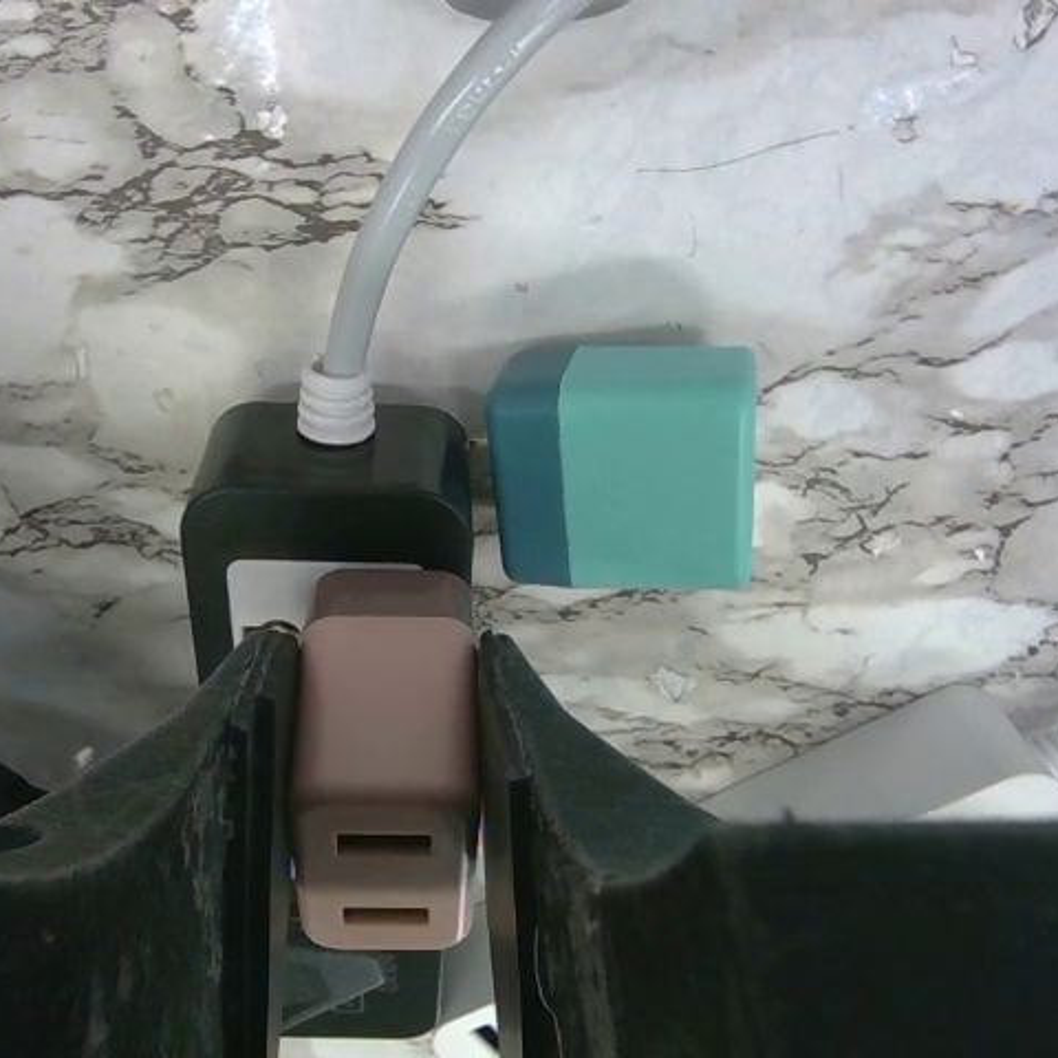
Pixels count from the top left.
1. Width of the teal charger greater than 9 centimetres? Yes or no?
no
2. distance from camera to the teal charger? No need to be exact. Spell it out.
sixteen centimetres
